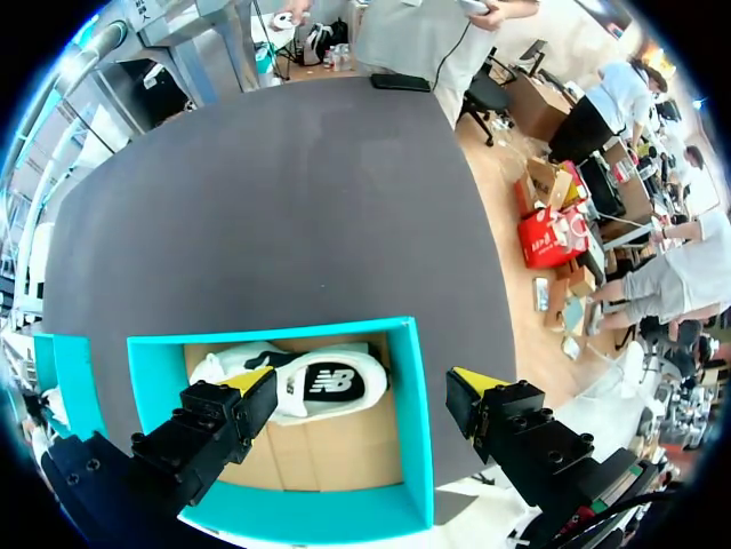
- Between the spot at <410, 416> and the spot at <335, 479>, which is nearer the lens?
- The spot at <410, 416>
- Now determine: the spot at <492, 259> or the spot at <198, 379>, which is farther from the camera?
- The spot at <492, 259>
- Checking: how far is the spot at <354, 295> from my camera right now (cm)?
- 37.6 cm
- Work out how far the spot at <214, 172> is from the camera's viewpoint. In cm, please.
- 40.7 cm
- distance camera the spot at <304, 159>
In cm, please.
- 42.4 cm
